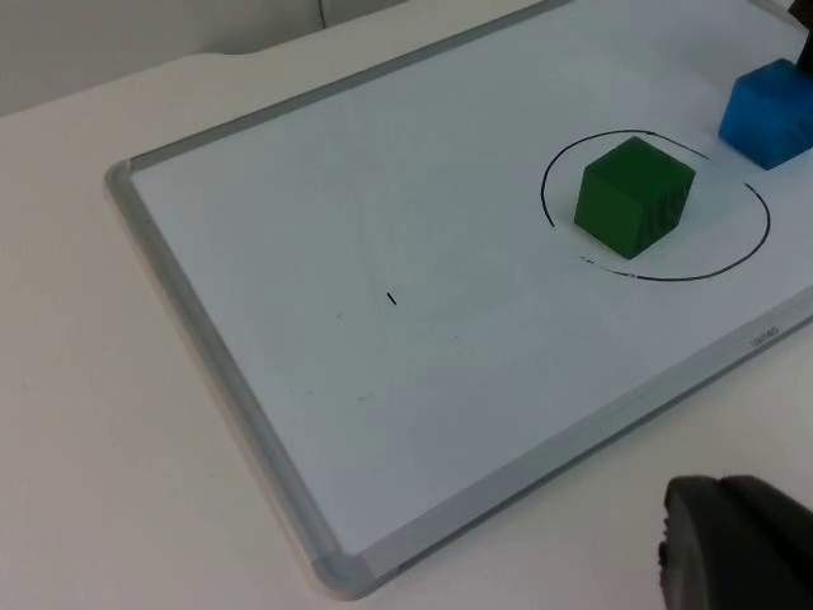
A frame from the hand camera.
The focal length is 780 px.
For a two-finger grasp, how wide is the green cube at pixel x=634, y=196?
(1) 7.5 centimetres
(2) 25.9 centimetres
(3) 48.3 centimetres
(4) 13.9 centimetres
(1) 7.5 centimetres
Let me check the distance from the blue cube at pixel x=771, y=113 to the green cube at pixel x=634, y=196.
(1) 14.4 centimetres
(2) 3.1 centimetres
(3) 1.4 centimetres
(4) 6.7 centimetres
(1) 14.4 centimetres
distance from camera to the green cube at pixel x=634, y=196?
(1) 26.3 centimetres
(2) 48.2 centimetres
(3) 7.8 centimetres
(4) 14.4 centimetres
(2) 48.2 centimetres
